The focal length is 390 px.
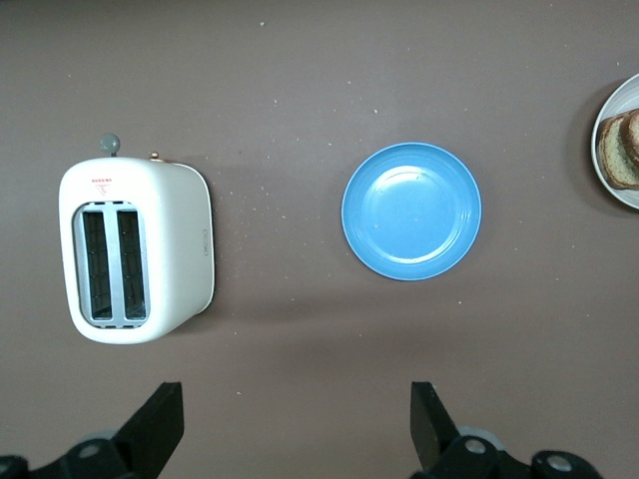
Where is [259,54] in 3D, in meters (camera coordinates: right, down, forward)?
(-0.093, -0.276, 0.562)

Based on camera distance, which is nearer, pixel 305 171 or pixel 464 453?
pixel 464 453

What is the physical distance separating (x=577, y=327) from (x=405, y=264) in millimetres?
278

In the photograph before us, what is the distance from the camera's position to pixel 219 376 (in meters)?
0.62

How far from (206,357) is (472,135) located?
53.2cm

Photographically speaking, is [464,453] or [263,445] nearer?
[464,453]

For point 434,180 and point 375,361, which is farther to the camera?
point 375,361

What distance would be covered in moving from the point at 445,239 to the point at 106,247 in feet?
1.52

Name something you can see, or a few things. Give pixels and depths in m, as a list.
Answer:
- sandwich [621, 150]: 0.523 m

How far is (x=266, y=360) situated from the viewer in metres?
0.61

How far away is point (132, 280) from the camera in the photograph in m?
0.47

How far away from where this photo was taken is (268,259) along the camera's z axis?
23.46 inches

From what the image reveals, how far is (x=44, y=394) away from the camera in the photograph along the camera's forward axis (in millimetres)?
645

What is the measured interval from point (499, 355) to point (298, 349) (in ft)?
1.02

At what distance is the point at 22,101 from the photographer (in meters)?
0.59

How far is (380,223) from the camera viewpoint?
57.2 cm

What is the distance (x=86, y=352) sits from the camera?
0.63 metres

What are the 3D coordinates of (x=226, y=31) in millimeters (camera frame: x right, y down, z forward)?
(-141, -310, 561)
